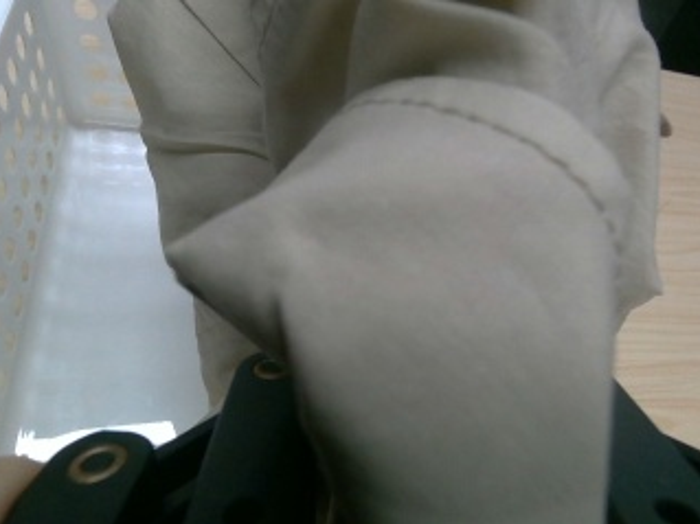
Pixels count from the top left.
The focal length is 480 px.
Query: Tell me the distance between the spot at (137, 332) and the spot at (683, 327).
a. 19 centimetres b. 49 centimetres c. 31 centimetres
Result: c.
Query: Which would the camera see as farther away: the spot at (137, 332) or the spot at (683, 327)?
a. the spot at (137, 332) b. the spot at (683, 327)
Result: b.
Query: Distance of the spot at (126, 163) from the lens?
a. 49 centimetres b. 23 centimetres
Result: b.
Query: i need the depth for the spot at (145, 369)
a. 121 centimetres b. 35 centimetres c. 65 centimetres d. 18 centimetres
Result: d.
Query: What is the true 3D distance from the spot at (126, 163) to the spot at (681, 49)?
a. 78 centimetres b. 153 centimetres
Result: b.
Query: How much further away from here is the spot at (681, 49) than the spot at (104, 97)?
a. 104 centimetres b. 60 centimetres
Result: a.
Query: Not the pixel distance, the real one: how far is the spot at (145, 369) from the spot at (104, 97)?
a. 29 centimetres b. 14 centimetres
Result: b.
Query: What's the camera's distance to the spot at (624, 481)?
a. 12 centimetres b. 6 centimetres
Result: b.
